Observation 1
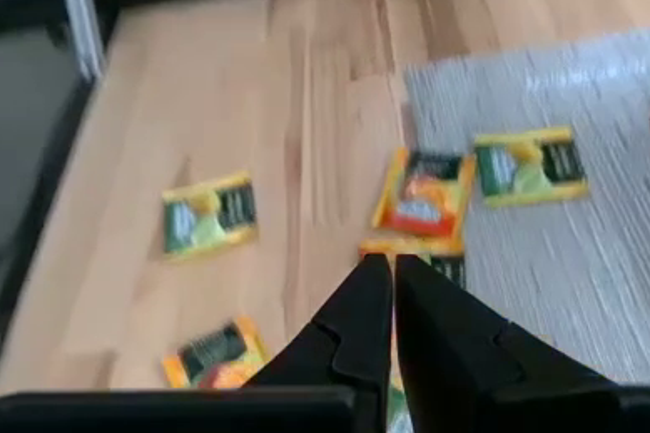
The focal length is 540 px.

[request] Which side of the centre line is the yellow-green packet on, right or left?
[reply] Right.
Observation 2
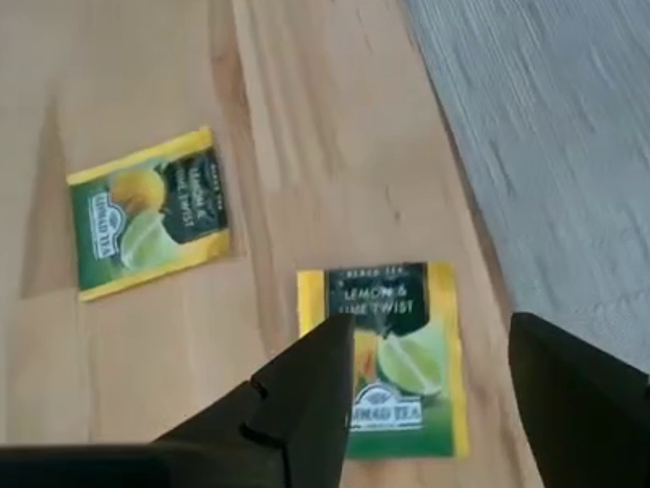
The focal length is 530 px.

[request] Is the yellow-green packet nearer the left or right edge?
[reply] Left.
